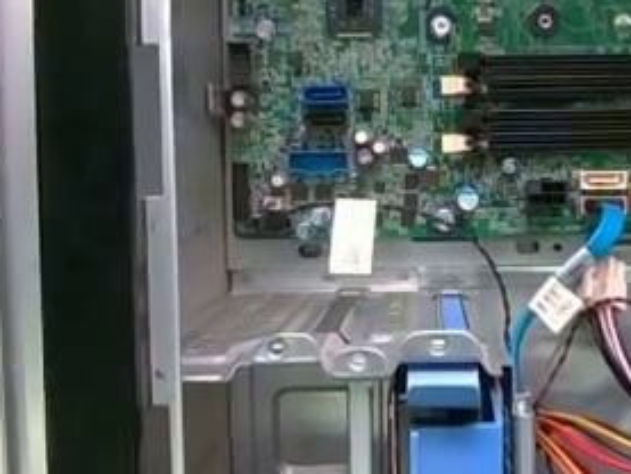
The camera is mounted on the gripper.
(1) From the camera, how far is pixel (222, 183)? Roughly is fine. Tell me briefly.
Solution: Pixel (222, 183) appears at a camera distance of 339 millimetres.
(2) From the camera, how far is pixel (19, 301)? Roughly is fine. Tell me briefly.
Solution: Pixel (19, 301) appears at a camera distance of 380 millimetres.
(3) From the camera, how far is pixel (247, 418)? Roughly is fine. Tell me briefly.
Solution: Pixel (247, 418) appears at a camera distance of 365 millimetres.
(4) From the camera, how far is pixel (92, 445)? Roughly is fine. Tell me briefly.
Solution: Pixel (92, 445) appears at a camera distance of 194 millimetres.
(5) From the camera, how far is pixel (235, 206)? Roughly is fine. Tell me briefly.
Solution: Pixel (235, 206) appears at a camera distance of 341 millimetres.
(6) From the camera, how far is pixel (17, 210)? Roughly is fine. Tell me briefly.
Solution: Pixel (17, 210) appears at a camera distance of 378 millimetres.
